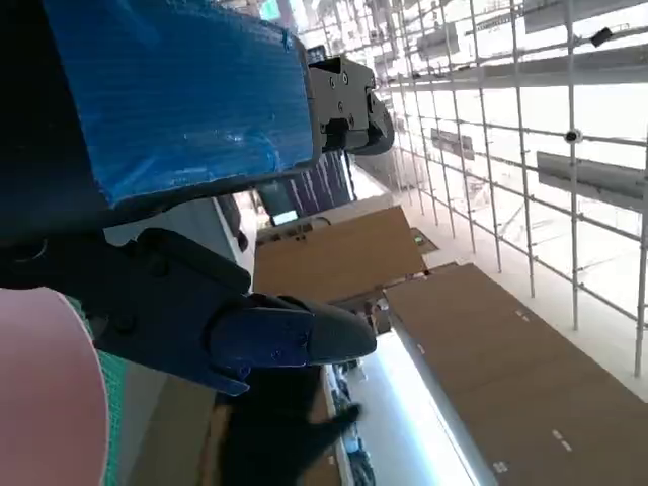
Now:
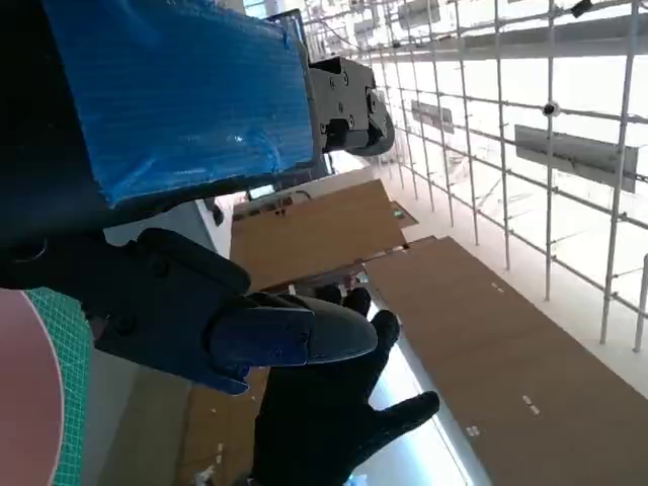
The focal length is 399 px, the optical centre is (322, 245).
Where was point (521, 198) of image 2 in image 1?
[545, 225]
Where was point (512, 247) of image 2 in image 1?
[537, 274]
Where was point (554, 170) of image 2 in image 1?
[578, 196]
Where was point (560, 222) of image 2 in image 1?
[586, 249]
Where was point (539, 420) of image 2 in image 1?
[571, 457]
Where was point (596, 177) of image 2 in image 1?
[623, 203]
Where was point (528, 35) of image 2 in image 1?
[547, 64]
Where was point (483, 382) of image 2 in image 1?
[510, 414]
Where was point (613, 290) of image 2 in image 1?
[645, 319]
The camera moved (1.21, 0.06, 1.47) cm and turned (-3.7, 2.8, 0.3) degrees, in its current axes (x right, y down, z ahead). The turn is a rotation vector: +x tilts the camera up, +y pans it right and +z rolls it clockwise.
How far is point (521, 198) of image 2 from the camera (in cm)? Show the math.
Same point in image 1: (545, 225)
Lens distortion: small
Without the rotation = (545, 225) rotated by (3.7, -2.8, -0.3) degrees = (521, 199)
Disparity in y = 199 - 198 = 1 px, too small to triangulate
Estimated depth ≈ 353.0 cm
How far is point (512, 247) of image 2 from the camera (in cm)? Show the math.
Same point in image 1: (537, 274)
Lens distortion: small
Without the rotation = (537, 274) rotated by (3.7, -2.8, -0.3) degrees = (512, 247)
Disparity in x = 512 - 512 = 0 px, too small to triangulate
Estimated depth ≈ 367.9 cm
